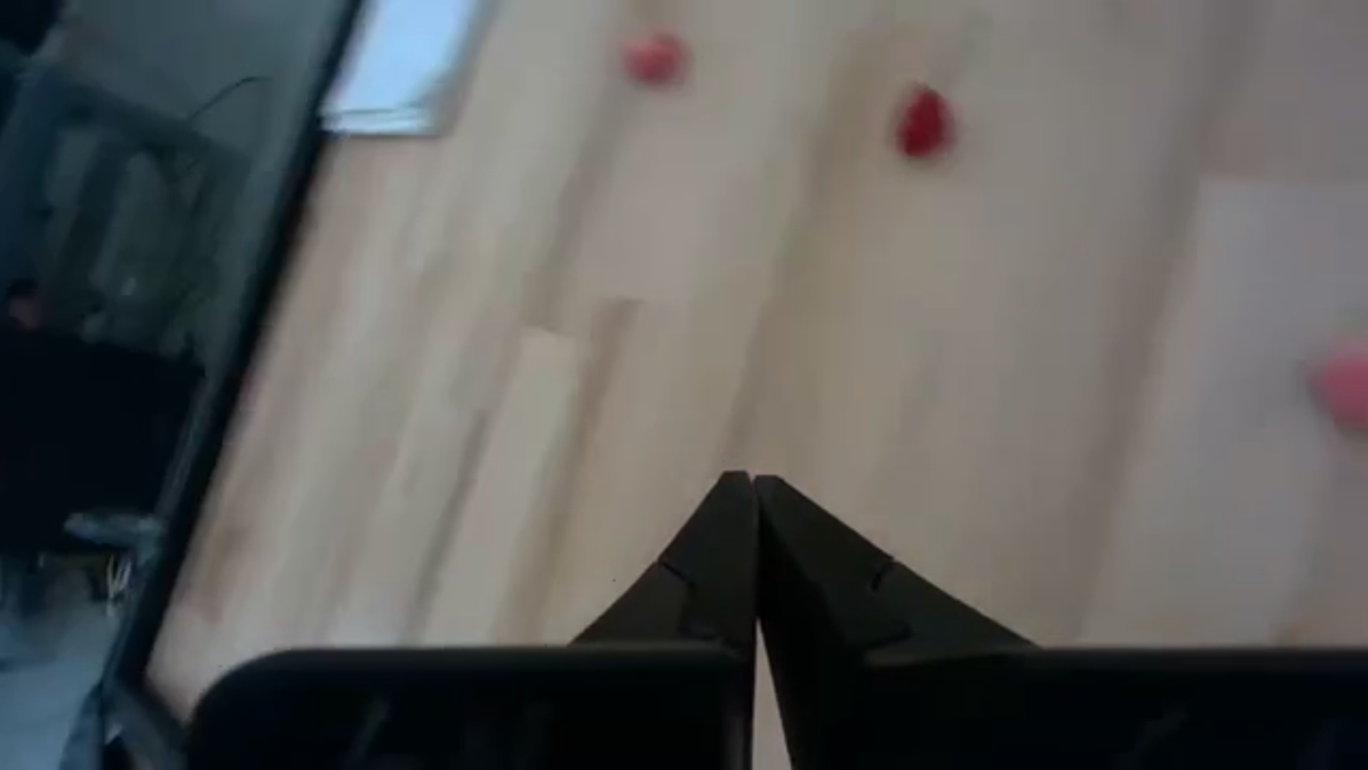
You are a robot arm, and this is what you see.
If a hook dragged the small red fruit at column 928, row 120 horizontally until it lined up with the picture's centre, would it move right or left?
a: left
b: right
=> a
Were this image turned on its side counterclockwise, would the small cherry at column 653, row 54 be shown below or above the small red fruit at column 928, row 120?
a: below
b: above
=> a
